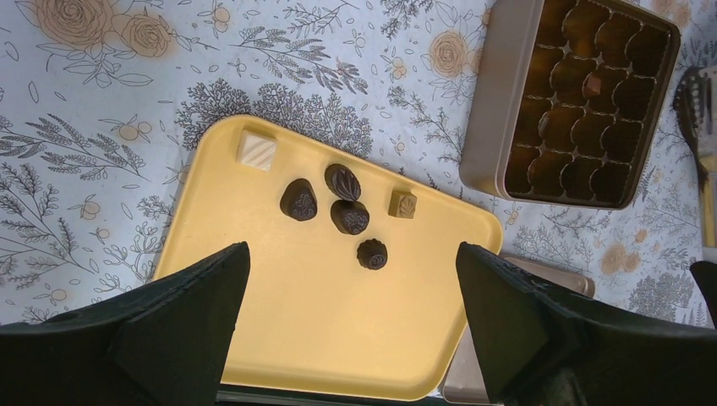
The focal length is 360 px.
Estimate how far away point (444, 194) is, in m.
0.343
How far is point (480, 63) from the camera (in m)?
0.339
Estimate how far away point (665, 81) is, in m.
0.352
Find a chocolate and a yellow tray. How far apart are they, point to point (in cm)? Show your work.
Chocolate: pixel (297, 203), depth ≈ 29.3 cm
Yellow tray: pixel (349, 330), depth ≈ 35.5 cm
Difference in the image plane ≈ 13.0 cm
Depth difference = 35.5 − 29.3 = 6.2 cm
Distance = √(difference in the image plane² + depth difference²) = √(13.0² + 6.2²) = 14.4 cm
